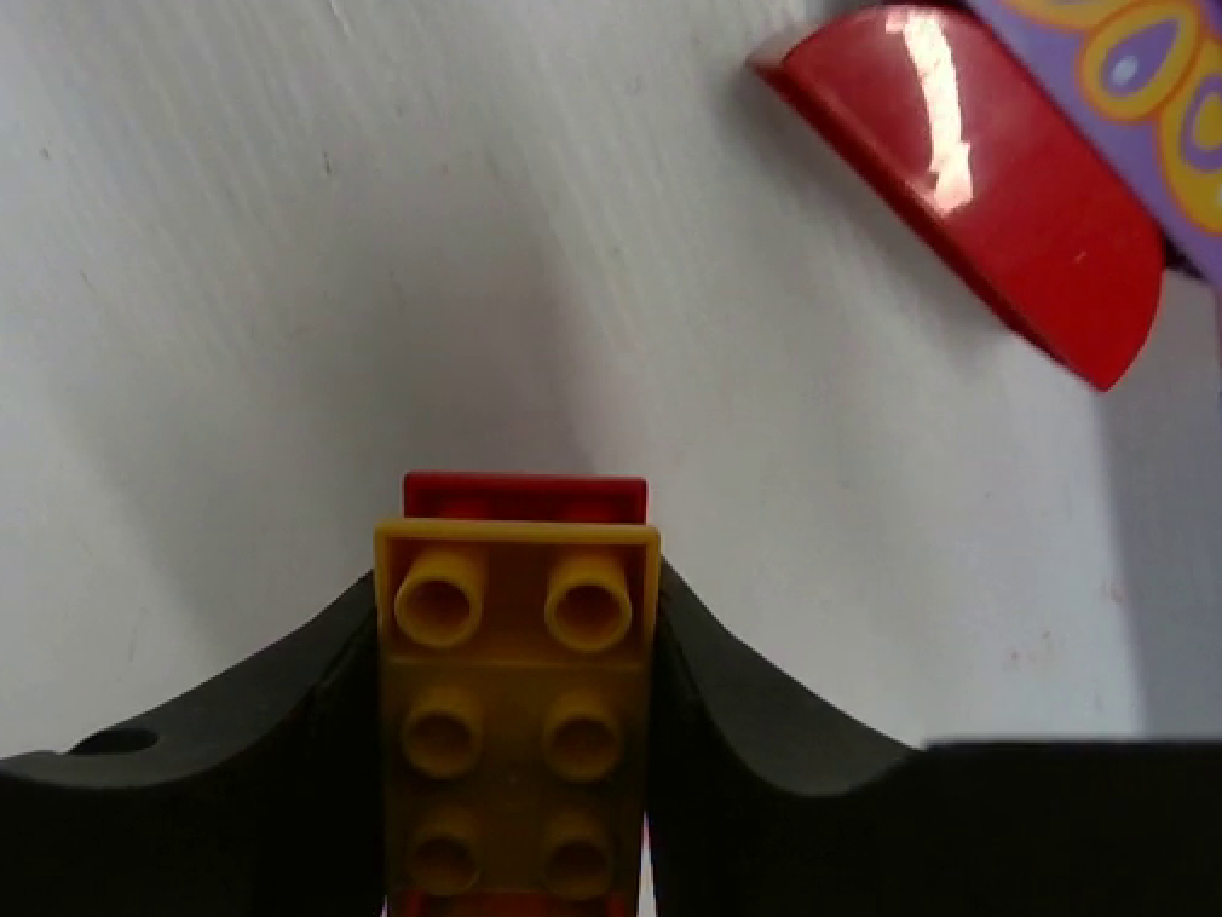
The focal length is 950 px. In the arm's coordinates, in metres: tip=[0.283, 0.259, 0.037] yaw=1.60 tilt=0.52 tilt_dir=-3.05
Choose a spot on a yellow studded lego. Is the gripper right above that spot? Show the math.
Yellow studded lego: at (514, 625)
Going straight down, the gripper lands at: (526, 569)
Offset right in the image ≈ 0.001 m
Offset up in the image ≈ 0.012 m (measured parallel to the ground, though from here the point appears below the landing spot)
Image right, in the arm's axes = (cos(yaw), sin(yaw)) = (cos(1.60), sin(1.60)) = (-0.029, 1.000)
Image up, in the arm's axes = (-sin(yaw), cos(yaw)) = (-1.000, -0.029)
Move = offset right · image right + offset up · image up = 0.001 · (-0.029, 1.000) + 0.012 · (-1.000, -0.029) = (-0.012, 0.001) m
Goal = tip + move = (0.283, 0.259) + (-0.012, 0.001) = (0.271, 0.260) m
Length of the move = √((-0.012)² + 0.001²) = 0.012 m
Lined up (within 0.02 m)? 0.012 < 0.02, so yes
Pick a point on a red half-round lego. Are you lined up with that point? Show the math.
Red half-round lego: at (918, 97)
Going straight down, the gripper lands at: (526, 569)
Offset right in the image ≈ 0.049 m
Offset up in the image ≈ 0.071 m
Image right, in the arm's axes = (cos(yaw), sin(yaw)) = (cos(1.60), sin(1.60)) = (-0.029, 1.000)
Image up, in the arm's axes = (-sin(yaw), cos(yaw)) = (-1.000, -0.029)
Move = offset right · image right + offset up · image up = 0.049 · (-0.029, 1.000) + 0.071 · (-1.000, -0.029) = (-0.072, 0.047) m
Goal = tip + move = (0.283, 0.259) + (-0.072, 0.047) = (0.211, 0.306) m
Length of the move = √((-0.072)² + 0.047²) = 0.086 m
Lined up (within 0.02 m)? 0.086 ≥ 0.02, so no
